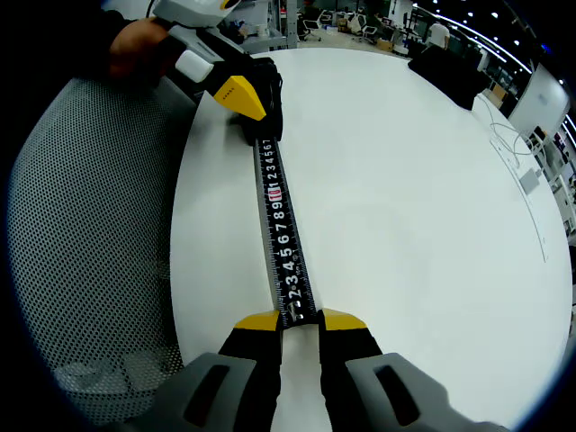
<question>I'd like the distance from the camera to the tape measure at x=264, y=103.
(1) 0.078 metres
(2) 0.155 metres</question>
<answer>2</answer>
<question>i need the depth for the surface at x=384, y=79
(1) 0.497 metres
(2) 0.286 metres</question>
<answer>2</answer>
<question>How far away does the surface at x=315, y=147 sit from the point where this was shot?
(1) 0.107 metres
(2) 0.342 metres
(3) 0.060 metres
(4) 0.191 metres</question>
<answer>4</answer>
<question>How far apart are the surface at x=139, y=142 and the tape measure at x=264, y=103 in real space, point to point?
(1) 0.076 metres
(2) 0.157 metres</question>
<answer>2</answer>
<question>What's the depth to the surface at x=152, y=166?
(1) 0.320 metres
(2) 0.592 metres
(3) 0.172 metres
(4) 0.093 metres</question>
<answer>3</answer>
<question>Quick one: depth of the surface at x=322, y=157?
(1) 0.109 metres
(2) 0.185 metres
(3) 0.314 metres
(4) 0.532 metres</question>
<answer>2</answer>
